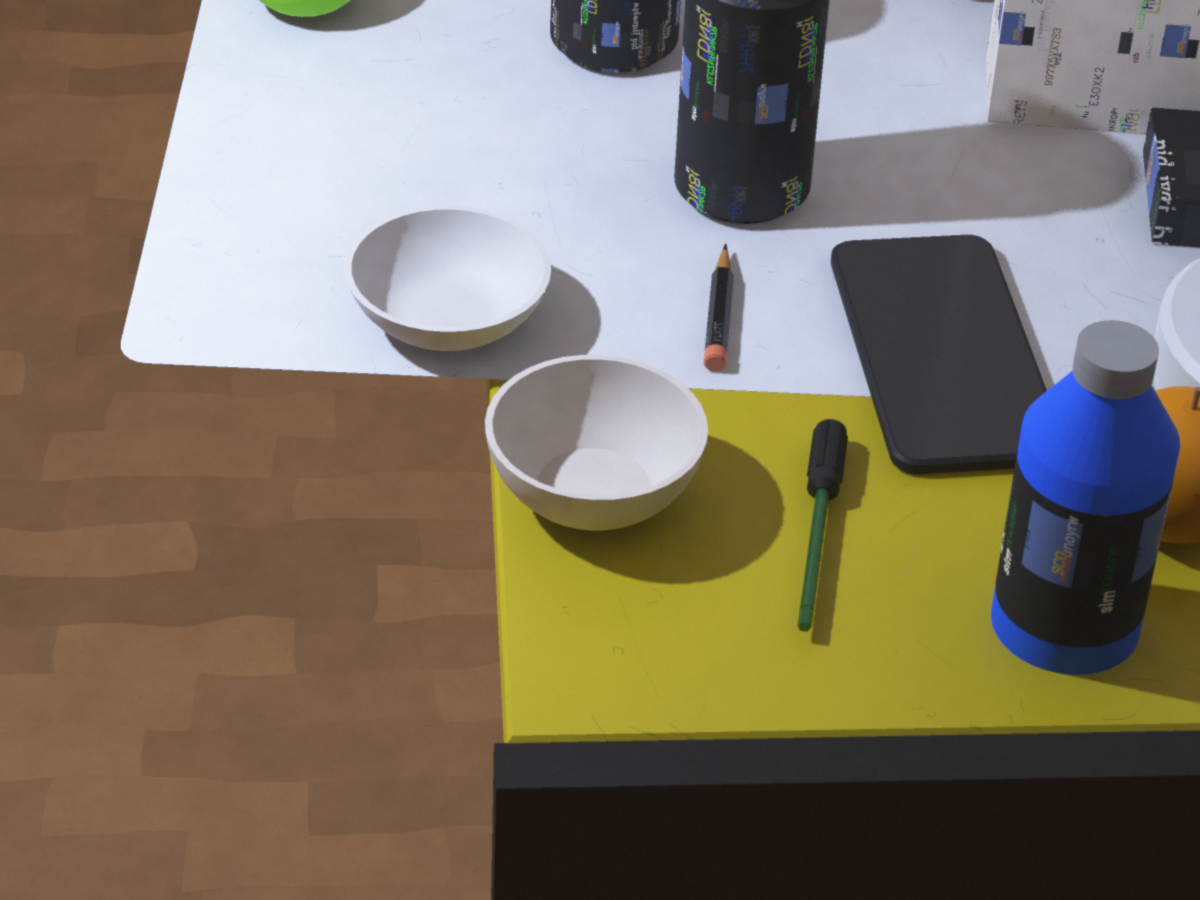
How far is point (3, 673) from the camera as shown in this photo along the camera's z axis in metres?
2.388

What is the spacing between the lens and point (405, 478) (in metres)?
2.580

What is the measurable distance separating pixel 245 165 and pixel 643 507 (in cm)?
32.1

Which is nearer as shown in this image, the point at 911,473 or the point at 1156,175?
the point at 911,473

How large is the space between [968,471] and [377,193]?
1.042 feet

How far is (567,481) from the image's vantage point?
4.096 ft

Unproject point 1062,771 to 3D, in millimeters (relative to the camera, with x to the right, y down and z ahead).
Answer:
(151, 105, 986)

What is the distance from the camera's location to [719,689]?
1166mm

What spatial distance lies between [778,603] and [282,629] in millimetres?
1278

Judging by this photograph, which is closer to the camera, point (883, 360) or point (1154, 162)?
point (883, 360)

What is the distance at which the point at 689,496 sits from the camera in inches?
49.22

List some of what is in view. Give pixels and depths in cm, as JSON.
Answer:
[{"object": "bowl", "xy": [595, 439], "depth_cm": 126.5}, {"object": "bottle", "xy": [1087, 508], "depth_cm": 112.3}]

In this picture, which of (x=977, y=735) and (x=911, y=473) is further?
(x=911, y=473)

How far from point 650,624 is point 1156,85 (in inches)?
16.75

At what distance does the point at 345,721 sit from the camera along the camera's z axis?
2.362 m

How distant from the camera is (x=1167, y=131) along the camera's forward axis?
141.5cm

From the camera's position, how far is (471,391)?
2.671 metres

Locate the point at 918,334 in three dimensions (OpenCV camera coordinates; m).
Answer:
(0.140, -0.051, 1.323)
